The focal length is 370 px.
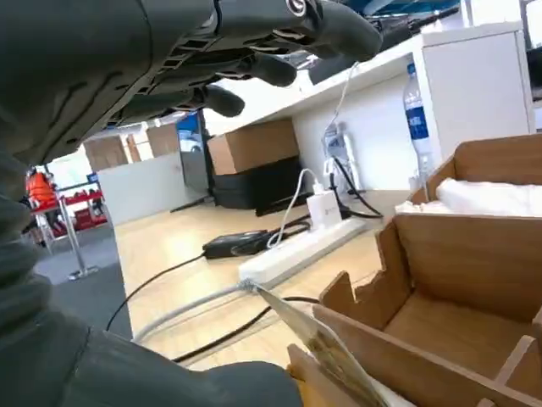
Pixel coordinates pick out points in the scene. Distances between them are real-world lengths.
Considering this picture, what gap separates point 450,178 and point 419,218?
2.13 inches

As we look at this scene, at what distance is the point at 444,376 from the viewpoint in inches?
4.85

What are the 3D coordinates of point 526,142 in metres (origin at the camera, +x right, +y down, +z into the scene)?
(0.136, -0.033, 0.190)

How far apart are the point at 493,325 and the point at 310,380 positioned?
96 mm

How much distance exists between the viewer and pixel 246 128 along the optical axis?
1192mm

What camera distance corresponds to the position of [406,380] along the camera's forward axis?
14.2 centimetres

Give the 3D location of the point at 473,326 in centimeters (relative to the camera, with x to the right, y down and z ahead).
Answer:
(10.5, 6.3, 18.4)

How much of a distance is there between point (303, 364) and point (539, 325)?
0.10 m

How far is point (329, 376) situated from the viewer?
156 mm

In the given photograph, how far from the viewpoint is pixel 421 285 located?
221 mm

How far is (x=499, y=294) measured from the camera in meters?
0.18

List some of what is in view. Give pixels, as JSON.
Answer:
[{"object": "card", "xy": [318, 346]}]

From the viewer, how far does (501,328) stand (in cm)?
17.6

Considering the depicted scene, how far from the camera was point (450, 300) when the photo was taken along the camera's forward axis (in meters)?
0.21

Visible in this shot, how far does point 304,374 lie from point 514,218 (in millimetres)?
120
